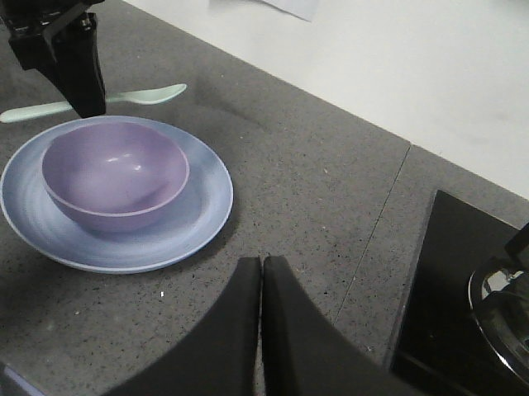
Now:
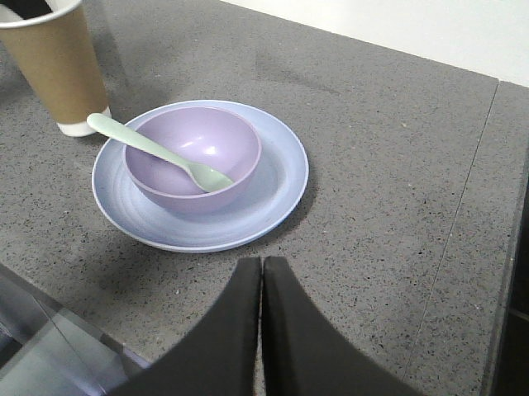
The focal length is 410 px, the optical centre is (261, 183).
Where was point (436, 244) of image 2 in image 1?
[340, 286]
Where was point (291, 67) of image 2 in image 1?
[229, 100]
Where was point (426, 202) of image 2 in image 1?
[336, 245]
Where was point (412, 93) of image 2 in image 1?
[336, 143]
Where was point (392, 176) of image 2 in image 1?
[309, 217]
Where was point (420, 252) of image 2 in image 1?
[325, 292]
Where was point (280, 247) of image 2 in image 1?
[194, 275]
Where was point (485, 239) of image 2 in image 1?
[383, 286]
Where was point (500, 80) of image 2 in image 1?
[412, 143]
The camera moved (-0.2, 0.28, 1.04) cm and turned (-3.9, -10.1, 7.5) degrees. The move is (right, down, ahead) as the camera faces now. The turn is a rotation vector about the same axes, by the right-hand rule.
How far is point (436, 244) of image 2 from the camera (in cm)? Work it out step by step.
Same point in image 1: (340, 286)
Lens distortion: small
With the camera's turn undone = (340, 286) rotated by (3.9, 10.1, -7.5) degrees = (428, 245)
Parallax in x = 428 - 436 = -8 px, too small to triangulate
Depth ≈ 39.5 cm
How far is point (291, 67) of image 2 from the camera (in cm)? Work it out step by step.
Same point in image 1: (229, 100)
Lens distortion: small
With the camera's turn undone = (229, 100) rotated by (3.9, 10.1, -7.5) degrees = (289, 71)
Parallax in y = 71 - 67 = 4 px, too small to triangulate
Depth ≈ 62.2 cm
